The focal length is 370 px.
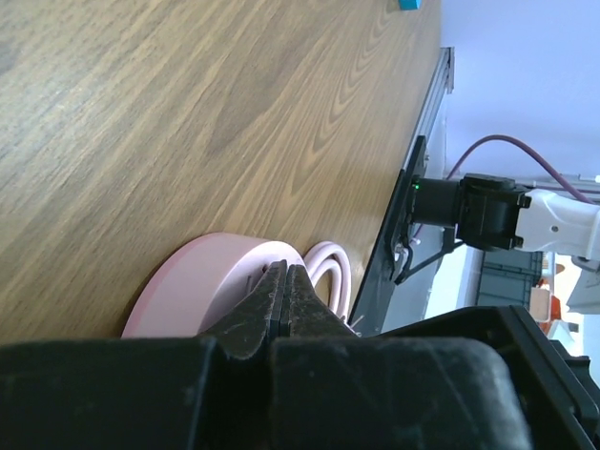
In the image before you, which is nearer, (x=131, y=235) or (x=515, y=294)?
(x=131, y=235)

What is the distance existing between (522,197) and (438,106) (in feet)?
0.962

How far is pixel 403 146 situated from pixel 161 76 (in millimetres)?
379

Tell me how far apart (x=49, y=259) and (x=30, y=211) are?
14 mm

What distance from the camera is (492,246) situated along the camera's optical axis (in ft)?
1.427

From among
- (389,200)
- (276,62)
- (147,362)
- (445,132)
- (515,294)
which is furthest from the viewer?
(515,294)

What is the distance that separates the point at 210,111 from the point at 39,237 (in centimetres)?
7.7

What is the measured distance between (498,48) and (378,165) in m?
0.416

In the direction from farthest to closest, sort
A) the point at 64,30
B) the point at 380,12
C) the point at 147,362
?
1. the point at 380,12
2. the point at 64,30
3. the point at 147,362

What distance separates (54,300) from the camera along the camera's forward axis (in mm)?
103

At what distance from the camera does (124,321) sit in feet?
0.409

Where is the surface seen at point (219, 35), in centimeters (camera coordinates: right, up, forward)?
(-3.1, 7.4, 14.6)

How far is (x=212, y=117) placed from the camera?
0.149m

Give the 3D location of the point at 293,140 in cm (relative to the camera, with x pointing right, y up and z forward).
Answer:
(-0.4, 4.7, 21.0)

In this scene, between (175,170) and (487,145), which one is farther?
(487,145)

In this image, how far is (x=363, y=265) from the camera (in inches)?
14.98

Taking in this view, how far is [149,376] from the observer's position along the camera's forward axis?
32 millimetres

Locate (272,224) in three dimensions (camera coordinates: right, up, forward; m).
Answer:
(-0.015, 0.000, 0.204)

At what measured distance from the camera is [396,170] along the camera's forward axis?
0.445 m

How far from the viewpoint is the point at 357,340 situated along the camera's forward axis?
0.111ft

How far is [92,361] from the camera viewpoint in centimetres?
3.3

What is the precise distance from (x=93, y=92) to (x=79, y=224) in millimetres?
38

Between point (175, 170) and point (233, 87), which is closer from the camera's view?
point (175, 170)
